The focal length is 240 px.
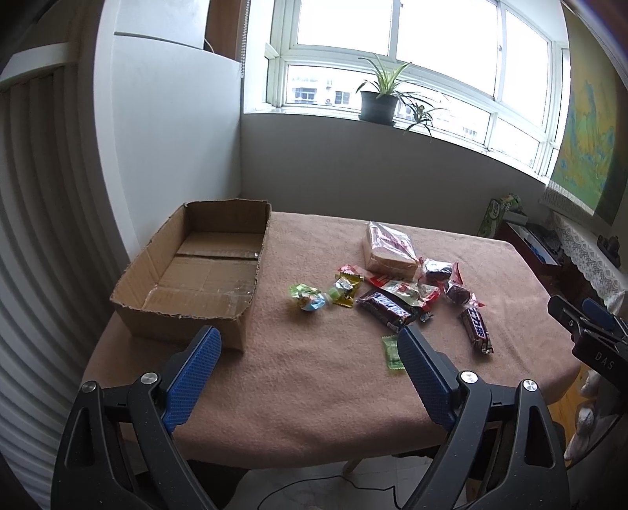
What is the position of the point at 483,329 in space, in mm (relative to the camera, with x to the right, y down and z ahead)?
(240, 95, 261)

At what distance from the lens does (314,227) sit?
1.521 feet

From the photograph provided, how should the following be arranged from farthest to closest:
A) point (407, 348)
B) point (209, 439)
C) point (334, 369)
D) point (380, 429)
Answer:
point (334, 369)
point (380, 429)
point (209, 439)
point (407, 348)

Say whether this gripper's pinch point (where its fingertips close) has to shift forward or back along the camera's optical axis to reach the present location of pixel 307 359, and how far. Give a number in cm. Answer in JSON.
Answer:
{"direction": "forward", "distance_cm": 11.2}

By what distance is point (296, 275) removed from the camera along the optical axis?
35.2 cm

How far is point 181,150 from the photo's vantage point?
1.392ft

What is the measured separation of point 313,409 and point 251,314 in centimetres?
12.1

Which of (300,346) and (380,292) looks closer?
(300,346)

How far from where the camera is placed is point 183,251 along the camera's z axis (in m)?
0.365

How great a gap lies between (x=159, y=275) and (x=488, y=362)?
0.482 m

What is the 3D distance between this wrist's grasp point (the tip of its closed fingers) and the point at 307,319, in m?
0.161

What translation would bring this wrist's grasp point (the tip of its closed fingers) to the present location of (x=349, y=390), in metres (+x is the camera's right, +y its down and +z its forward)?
(0.041, 0.096, 0.086)

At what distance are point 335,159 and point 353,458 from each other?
33.99 inches

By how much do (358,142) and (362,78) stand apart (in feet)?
2.898

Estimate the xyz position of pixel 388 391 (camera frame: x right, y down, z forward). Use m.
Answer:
(0.082, 0.136, 0.216)

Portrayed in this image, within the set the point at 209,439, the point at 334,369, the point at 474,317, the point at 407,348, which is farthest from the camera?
the point at 474,317

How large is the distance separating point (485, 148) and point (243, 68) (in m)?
1.742

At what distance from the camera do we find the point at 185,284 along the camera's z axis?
1.016 feet

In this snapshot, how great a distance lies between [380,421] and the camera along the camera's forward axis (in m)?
0.188

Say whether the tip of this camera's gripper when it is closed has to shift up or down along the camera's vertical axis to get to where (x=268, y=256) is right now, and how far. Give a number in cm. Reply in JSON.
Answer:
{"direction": "up", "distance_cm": 4.1}

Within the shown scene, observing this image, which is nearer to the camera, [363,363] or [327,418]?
[327,418]

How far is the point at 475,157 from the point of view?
0.761m

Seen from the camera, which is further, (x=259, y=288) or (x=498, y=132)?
(x=498, y=132)

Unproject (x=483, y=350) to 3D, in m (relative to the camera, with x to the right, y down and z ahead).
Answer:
(0.232, 0.120, 0.245)

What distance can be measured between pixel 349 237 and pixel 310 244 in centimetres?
8.1

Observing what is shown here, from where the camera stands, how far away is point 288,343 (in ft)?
0.845

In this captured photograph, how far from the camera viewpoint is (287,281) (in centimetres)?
33.9
